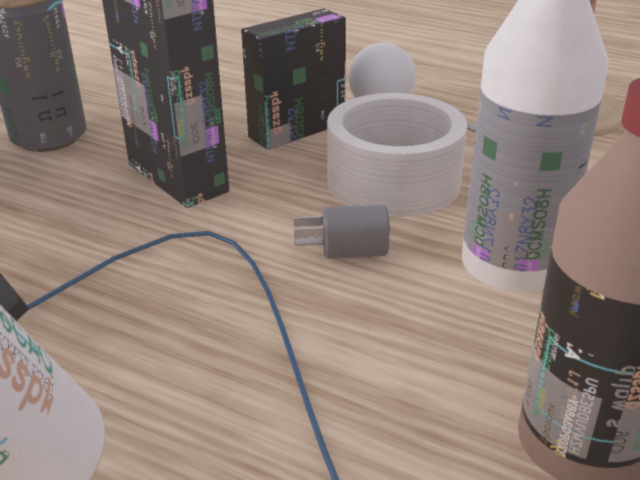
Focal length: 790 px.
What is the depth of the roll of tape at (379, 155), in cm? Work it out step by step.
Real size ≈ 9.2 cm
Endpoints: (328, 155), (463, 155)
Size in pixels = 463 - 328 = 135 px
Depth = focal length × real size / size in pixels = 790 × 9.2 / 135 = 53.8 cm
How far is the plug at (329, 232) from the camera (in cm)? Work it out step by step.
Real size ≈ 5.7 cm
Endpoints: (294, 234), (389, 229)
Size in pixels = √((389 - 294)² + (234 - 229)²) = 95 px
Depth = focal length × real size / size in pixels = 790 × 5.7 / 95 = 47.4 cm
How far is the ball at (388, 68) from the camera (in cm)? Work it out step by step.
Real size ≈ 5.3 cm
Endpoints: (349, 71), (414, 67)
Size in pixels = √((414 - 349)² + (71 - 67)²) = 65 px
Depth = focal length × real size / size in pixels = 790 × 5.3 / 65 = 64.4 cm
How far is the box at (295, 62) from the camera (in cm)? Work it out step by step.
Real size ≈ 9.4 cm
Endpoints: (292, 16), (300, 138)
Size in pixels = √((300 - 292)² + (138 - 16)²) = 122 px
Depth = focal length × real size / size in pixels = 790 × 9.4 / 122 = 60.9 cm
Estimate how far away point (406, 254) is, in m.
0.496
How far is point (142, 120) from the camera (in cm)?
54.6
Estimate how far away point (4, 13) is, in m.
0.550
